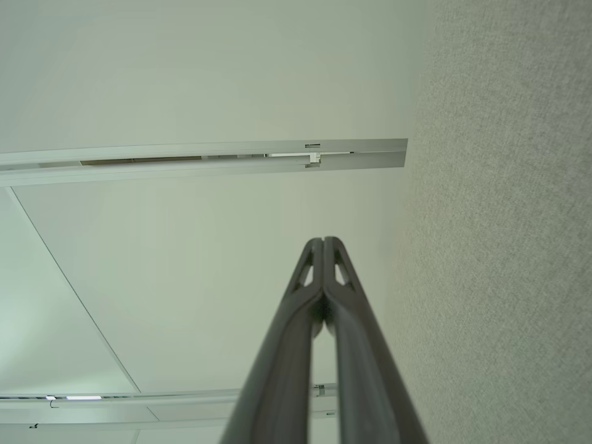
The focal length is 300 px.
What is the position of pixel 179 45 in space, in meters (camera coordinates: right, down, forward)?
(-0.230, -0.350, 0.608)

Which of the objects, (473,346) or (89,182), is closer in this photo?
(473,346)

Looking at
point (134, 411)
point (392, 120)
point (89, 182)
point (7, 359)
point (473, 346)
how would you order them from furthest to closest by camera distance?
point (134, 411)
point (7, 359)
point (89, 182)
point (392, 120)
point (473, 346)

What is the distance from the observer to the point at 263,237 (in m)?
0.870

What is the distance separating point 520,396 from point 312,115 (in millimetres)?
617

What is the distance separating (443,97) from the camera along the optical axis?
0.893ft

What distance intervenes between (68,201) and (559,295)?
0.978 m

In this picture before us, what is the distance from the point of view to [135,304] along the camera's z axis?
39.96 inches

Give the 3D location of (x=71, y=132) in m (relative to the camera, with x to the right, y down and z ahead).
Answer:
(-0.509, -0.204, 0.707)

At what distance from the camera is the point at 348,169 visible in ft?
2.474

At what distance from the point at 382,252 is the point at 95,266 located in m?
0.849

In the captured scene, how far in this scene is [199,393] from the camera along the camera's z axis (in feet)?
4.343

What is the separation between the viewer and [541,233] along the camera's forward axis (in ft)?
0.526

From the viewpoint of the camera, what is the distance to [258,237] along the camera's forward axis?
87.0cm

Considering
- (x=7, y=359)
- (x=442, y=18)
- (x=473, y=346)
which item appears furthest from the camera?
(x=7, y=359)

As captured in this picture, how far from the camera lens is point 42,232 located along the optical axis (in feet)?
2.809

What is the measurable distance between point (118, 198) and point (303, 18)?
0.612 metres

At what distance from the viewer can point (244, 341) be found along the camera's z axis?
3.699 ft

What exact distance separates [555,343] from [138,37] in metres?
0.765

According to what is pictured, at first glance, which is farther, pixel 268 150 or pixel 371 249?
pixel 371 249

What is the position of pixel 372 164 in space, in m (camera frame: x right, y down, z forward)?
(0.190, -0.141, 0.746)

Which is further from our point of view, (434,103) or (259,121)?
(259,121)

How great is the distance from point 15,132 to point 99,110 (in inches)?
8.53
